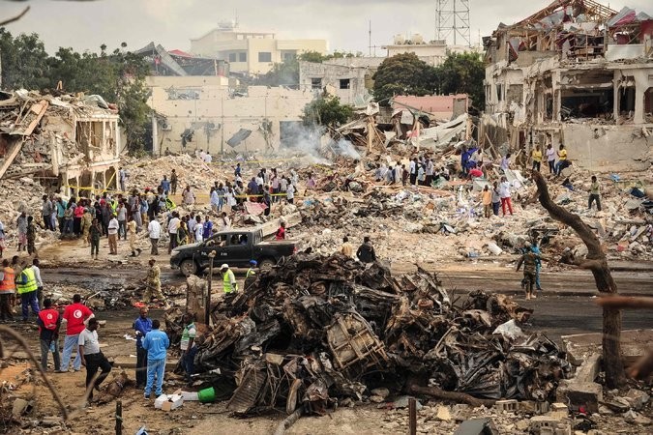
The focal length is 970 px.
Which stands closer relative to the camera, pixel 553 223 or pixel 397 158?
pixel 553 223

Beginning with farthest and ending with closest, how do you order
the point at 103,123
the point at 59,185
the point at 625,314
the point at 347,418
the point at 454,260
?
the point at 103,123 > the point at 59,185 > the point at 454,260 > the point at 625,314 > the point at 347,418

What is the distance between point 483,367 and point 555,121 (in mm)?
29095

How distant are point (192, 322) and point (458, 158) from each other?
30982mm

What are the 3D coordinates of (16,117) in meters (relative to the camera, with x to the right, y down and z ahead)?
(-11.19, -3.62, 34.91)

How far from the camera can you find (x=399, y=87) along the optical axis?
74.7 m

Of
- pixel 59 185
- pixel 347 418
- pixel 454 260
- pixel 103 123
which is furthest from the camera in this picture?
pixel 103 123

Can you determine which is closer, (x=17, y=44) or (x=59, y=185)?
(x=59, y=185)

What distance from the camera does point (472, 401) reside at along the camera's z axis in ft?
43.1

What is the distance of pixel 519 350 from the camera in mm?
13852

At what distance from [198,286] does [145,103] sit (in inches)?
1857

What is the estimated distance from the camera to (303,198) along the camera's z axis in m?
35.7

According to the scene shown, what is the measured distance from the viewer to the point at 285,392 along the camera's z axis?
1339cm

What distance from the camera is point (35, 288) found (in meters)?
19.0

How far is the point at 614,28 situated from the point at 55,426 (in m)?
39.5

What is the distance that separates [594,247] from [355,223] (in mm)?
17196

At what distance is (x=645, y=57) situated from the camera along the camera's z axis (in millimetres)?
39438

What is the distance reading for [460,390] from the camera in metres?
13.4

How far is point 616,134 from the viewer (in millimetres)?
38875

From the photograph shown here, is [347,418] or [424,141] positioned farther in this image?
[424,141]

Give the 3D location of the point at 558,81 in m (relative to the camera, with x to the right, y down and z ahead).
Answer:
(9.80, -5.74, 40.78)

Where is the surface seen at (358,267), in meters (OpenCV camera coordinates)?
(0.54, 0.84, 16.20)

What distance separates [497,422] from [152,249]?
1664 cm
